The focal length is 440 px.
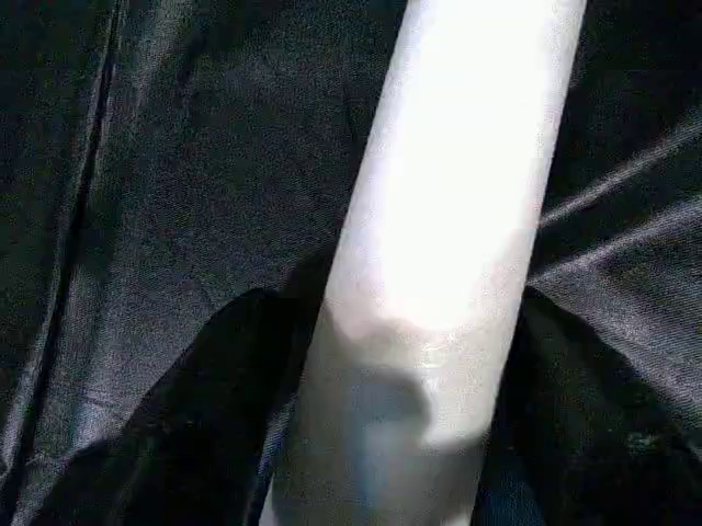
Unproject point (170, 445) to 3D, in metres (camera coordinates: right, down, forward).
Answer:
(-0.026, 0.026, 0.062)

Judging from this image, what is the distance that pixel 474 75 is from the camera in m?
0.082

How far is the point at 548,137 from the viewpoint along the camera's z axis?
85mm

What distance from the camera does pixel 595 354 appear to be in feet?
0.245

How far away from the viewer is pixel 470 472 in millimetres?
80

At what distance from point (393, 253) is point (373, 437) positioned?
0.034 metres

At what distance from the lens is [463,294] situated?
0.080m

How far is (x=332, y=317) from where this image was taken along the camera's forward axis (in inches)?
3.36

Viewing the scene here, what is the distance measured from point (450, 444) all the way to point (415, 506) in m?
0.012

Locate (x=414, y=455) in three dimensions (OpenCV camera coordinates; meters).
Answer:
(0.011, 0.033, 0.076)

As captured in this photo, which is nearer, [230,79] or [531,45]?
[531,45]

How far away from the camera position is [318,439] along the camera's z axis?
0.264ft

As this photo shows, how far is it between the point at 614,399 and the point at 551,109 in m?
0.055

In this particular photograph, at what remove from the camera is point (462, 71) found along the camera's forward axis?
83 millimetres

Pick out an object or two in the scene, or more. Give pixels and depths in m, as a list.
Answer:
- leg [439,218]: 0.081 m

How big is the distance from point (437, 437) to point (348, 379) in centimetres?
1.9

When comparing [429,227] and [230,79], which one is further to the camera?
[230,79]
